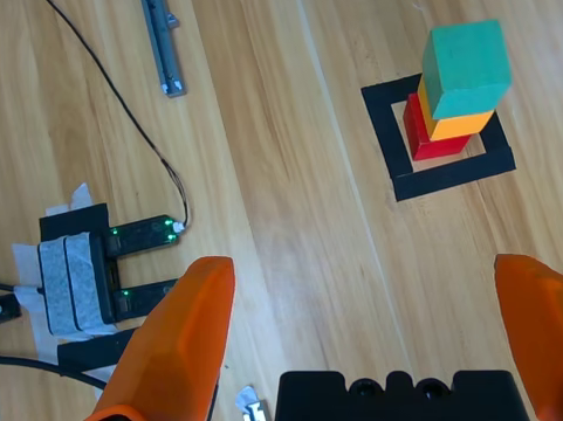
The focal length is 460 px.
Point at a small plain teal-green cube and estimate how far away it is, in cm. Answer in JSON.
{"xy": [466, 61], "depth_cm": 26.2}
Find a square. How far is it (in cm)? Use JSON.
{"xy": [411, 184], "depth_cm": 37.4}
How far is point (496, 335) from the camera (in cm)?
35.8
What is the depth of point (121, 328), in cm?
35.6
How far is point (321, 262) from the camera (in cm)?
36.6
